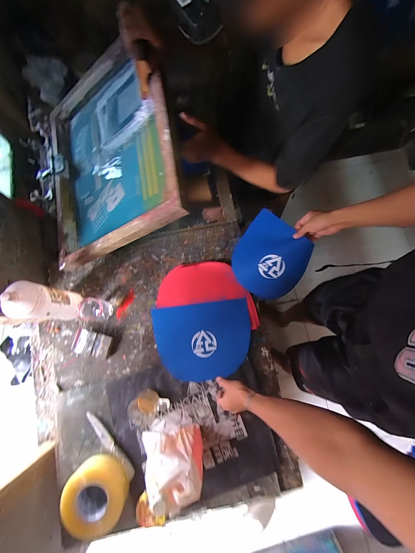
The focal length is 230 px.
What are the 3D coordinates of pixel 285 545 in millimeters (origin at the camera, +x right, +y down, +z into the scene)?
(380, 1304, 1094)

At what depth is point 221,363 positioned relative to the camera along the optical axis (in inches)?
26.50

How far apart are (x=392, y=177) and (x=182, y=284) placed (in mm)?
1674

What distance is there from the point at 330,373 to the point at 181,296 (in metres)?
0.449

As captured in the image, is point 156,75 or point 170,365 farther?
point 170,365

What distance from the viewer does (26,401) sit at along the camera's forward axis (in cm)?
119.7

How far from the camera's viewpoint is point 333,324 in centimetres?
62.8

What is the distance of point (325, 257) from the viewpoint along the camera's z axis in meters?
1.381

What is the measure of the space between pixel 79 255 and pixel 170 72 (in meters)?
0.646

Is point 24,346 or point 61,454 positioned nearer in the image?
point 61,454

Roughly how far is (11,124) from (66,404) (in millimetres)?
1025

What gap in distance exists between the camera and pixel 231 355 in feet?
2.225

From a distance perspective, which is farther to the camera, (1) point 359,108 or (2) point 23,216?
(1) point 359,108

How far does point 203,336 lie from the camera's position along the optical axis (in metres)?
0.687

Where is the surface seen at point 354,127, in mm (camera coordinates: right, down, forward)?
(898, -912, 1379)

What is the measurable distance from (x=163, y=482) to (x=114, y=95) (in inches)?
38.43

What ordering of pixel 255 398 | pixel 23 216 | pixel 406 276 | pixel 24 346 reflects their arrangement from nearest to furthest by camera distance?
pixel 406 276
pixel 255 398
pixel 23 216
pixel 24 346

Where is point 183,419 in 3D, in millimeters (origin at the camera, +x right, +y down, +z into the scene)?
(-68, 407, 642)

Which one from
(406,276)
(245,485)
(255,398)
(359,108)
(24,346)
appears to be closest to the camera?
(406,276)

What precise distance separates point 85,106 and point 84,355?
2.533 feet

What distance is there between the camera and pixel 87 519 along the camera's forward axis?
1.779ft

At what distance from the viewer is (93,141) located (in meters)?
0.685

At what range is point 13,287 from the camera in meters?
0.496
